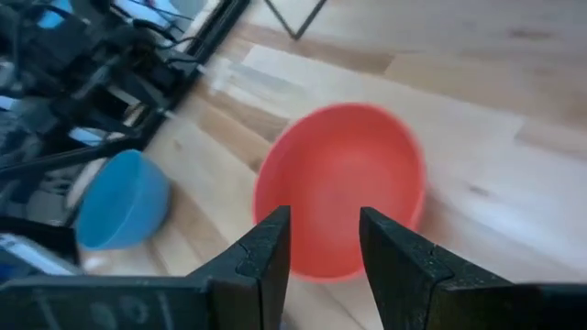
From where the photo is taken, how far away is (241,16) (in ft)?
1.93

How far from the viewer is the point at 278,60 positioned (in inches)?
18.39

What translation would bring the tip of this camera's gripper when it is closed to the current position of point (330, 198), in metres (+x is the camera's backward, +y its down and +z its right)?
(-0.189, 0.013, 0.023)

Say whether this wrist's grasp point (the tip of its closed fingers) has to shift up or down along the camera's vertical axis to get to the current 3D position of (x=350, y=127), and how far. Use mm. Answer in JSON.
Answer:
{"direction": "up", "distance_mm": 55}

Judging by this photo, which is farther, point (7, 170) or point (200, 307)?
point (7, 170)

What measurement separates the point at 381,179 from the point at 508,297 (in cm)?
24.3

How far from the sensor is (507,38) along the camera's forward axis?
0.937 ft

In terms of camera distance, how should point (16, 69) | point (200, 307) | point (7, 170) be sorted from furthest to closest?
point (7, 170), point (16, 69), point (200, 307)

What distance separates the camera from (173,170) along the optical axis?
497 mm

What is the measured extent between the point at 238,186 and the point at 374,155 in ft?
0.64

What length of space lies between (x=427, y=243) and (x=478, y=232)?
7.82 inches

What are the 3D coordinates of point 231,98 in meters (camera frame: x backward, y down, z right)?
(-0.493, -0.114, -0.109)

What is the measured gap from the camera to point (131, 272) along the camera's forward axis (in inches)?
17.58

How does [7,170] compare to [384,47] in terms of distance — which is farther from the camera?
[7,170]

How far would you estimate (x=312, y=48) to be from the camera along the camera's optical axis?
17.11 inches

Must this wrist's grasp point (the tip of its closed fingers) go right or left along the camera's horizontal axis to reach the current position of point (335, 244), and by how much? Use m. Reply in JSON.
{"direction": "right", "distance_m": 0.024}

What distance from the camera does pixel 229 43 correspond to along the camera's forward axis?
570 mm

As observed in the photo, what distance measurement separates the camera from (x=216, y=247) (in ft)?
1.23

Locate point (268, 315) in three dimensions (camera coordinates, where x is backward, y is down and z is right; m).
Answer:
(-0.070, 0.035, -0.007)

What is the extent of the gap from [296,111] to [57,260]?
484 millimetres

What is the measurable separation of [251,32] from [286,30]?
90 mm

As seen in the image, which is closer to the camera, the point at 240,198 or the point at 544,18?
the point at 544,18

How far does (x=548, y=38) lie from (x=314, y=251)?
11.24 inches

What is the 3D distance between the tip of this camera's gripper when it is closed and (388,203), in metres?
0.17

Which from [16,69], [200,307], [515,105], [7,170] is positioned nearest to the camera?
[200,307]

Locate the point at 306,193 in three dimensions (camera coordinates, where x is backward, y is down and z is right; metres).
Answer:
(-0.305, 0.027, 0.010)

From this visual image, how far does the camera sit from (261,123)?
16.80 inches
